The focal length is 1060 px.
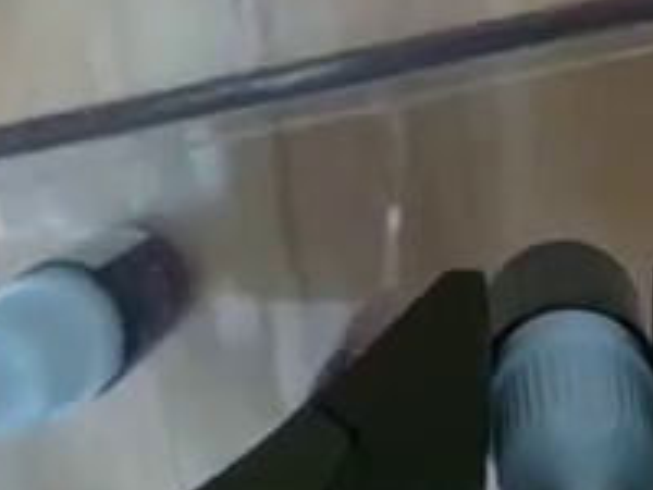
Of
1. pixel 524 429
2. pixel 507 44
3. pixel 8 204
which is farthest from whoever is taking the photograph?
pixel 8 204

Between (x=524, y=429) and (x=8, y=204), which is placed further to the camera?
(x=8, y=204)

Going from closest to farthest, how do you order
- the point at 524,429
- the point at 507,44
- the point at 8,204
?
the point at 524,429 < the point at 507,44 < the point at 8,204

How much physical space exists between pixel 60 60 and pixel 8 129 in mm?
14

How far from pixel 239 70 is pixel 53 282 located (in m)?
0.042

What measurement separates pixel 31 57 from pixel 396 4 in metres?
0.057

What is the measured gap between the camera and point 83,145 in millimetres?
169

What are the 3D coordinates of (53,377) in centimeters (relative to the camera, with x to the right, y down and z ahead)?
(-3.1, 1.5, 13.3)

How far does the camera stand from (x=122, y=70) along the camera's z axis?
16.5 centimetres

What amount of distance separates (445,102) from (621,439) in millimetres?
75

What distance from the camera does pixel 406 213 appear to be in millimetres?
160

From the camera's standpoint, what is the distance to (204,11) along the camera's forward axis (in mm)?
160

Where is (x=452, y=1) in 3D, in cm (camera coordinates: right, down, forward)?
(1.8, -3.6, 15.2)

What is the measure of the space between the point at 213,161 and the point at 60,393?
0.150 ft

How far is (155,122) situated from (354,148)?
0.031 m

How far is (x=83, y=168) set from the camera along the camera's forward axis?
0.558 ft

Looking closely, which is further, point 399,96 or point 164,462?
point 164,462

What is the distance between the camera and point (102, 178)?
17.0 cm

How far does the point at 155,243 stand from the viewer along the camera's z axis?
0.548 feet

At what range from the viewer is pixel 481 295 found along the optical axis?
0.099 m

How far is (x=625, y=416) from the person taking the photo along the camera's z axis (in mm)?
93

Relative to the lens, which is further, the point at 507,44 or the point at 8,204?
the point at 8,204

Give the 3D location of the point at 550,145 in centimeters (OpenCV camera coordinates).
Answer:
(3.3, -1.5, 15.3)
